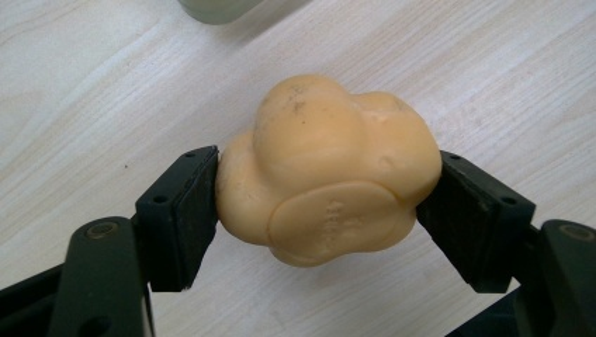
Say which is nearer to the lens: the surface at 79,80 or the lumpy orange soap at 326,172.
lumpy orange soap at 326,172

